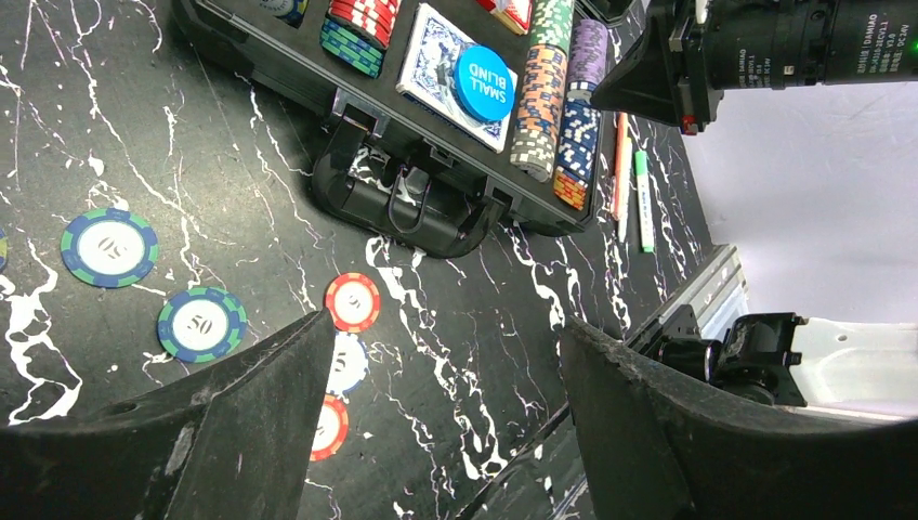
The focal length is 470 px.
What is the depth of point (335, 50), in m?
0.261
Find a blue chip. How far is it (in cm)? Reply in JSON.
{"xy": [483, 73], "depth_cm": 30.8}
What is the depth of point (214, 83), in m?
0.273
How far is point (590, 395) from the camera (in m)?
0.116
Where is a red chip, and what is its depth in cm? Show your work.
Location: (352, 295)
Edges: (340, 275), (367, 329)
Apparent size = √((367 - 340)² + (329 - 275)²) = 60 px
True size ≈ 4.0 cm
Depth = focal length × true size / apparent size = 470 × 4.0 / 60 = 31.3 cm
